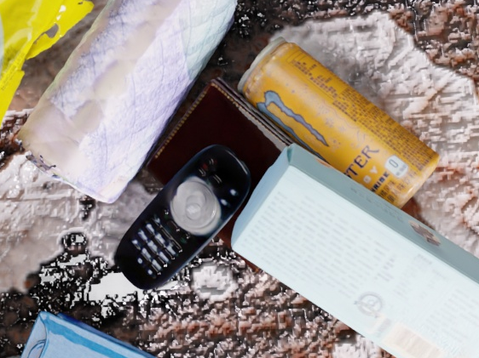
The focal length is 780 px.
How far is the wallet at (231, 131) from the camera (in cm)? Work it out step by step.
Edge pixels: (233, 88), (158, 182)
Real size ~ 9.1 cm
Apparent size = sqrt((233 - 158)**2 + (182 - 88)**2) = 120 px
Depth = focal length * real size / apparent size = 780 * 9.1 / 120 = 59.1 cm
